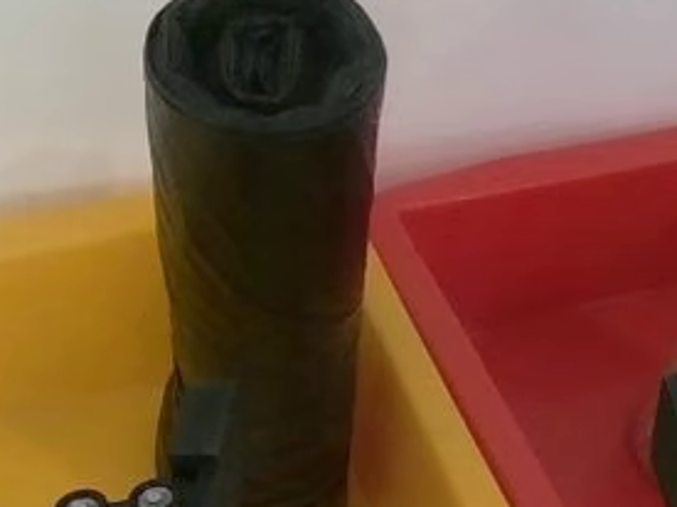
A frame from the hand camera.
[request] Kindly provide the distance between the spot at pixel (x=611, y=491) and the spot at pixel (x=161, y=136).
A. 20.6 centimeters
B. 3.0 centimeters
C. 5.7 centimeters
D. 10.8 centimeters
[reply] A. 20.6 centimeters
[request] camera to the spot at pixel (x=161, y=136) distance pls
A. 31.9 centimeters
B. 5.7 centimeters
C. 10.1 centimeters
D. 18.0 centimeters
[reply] D. 18.0 centimeters
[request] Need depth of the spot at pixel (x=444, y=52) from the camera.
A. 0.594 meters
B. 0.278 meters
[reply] B. 0.278 meters
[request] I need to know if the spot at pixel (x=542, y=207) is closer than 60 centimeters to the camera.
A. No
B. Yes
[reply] B. Yes
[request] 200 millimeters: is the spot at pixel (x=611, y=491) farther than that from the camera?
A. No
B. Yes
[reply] B. Yes
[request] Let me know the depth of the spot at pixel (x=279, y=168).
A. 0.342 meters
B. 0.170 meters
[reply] B. 0.170 meters
